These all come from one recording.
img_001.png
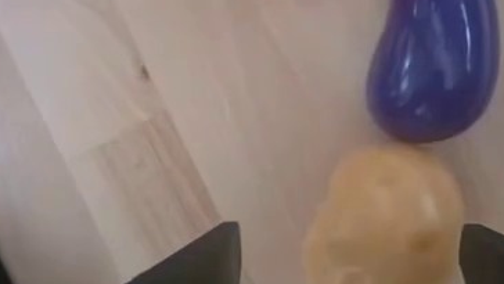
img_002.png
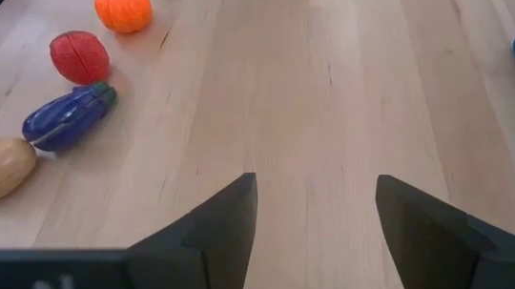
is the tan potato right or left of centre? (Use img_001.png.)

right

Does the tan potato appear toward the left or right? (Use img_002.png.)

left

